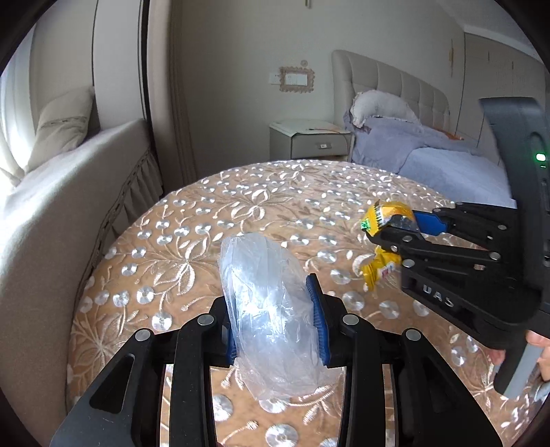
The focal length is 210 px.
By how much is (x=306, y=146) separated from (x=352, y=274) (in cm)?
110.4

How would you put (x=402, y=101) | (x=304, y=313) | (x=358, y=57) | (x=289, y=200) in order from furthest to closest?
(x=402, y=101)
(x=358, y=57)
(x=289, y=200)
(x=304, y=313)

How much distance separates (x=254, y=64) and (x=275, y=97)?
28.5 cm

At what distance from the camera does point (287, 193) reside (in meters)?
0.37

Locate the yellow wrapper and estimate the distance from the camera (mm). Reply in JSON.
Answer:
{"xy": [382, 213], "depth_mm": 144}

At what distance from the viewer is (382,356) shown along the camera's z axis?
0.06 meters

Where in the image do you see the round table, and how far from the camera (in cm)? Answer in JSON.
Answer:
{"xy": [241, 206], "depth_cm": 33.6}

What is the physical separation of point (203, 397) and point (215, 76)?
4.739 feet

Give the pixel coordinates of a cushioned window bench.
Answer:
(52,193)

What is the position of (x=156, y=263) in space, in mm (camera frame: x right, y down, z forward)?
(-153, 42, 238)

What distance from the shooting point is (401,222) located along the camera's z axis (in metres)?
0.14

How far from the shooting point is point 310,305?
8.3 centimetres

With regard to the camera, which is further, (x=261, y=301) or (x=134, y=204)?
(x=134, y=204)

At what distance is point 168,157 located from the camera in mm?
807

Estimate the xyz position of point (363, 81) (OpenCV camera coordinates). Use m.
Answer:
(0.669, -1.145, 1.232)

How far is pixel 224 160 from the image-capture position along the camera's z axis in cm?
139.8

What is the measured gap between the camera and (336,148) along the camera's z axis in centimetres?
126.8

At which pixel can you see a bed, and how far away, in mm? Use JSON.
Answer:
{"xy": [447, 162], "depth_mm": 791}

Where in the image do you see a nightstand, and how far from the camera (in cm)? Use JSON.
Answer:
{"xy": [309, 141], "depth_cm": 117.4}

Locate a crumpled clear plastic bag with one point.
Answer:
[268, 309]

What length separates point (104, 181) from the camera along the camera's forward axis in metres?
0.34

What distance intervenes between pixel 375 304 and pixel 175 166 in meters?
0.93

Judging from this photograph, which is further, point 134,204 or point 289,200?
point 134,204
